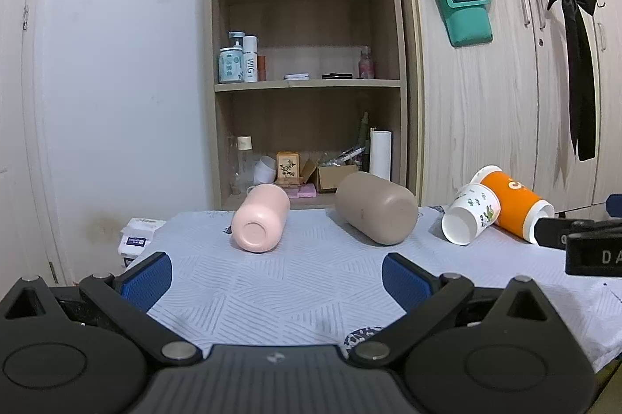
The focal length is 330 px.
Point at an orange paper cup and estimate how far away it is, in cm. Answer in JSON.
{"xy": [516, 206], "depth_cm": 36.2}
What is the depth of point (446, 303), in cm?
7.5
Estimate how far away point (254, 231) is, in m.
0.376
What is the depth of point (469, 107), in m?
0.694
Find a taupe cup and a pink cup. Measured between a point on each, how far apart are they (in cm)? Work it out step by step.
Taupe cup: pixel (378, 214), depth: about 37.6 cm
Pink cup: pixel (261, 217), depth: about 37.3 cm
Difference in the image plane: about 13.7 cm
Depth difference = 37.6 - 37.3 = 0.3 cm
Straight-line distance = sqrt(difference in the image plane^2 + depth difference^2) = sqrt(13.7^2 + 0.3^2) = 13.7 cm
